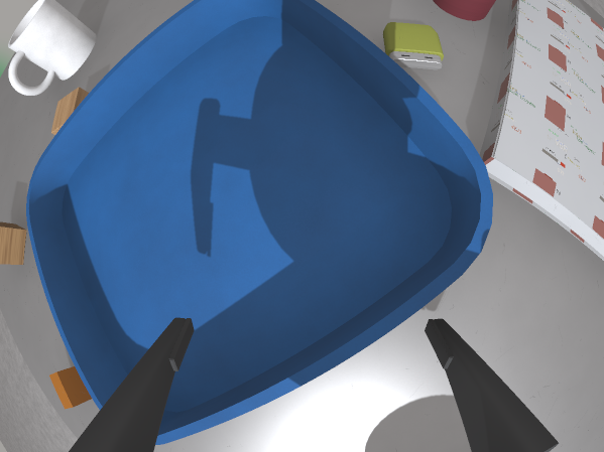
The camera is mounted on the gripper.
The estimated depth of the mug near [50, 45] from the camera is 15 centimetres.
Straight-line distance, the mug near [50, 45] to the book near [559, 117]: 41 centimetres.
The scene depth at the cube near [6, 243] is 16 centimetres.
